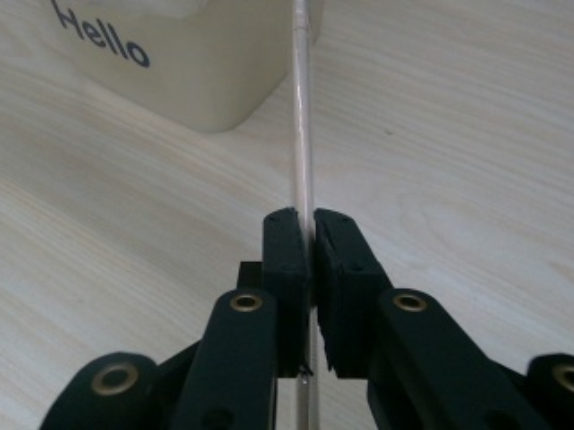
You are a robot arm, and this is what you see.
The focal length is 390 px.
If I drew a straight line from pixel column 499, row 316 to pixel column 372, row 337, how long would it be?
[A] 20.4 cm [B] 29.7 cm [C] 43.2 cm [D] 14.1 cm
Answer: [D]
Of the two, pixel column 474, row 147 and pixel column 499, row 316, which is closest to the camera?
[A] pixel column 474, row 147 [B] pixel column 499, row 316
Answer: [B]
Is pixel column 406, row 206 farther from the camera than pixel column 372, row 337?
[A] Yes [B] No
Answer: [A]
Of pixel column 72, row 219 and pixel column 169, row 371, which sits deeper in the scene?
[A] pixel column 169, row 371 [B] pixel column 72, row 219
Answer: [B]
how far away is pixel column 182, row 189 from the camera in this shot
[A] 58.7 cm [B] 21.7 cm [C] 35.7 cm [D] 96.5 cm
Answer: [B]
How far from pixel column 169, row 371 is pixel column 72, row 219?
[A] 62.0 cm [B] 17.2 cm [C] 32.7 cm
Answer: [B]
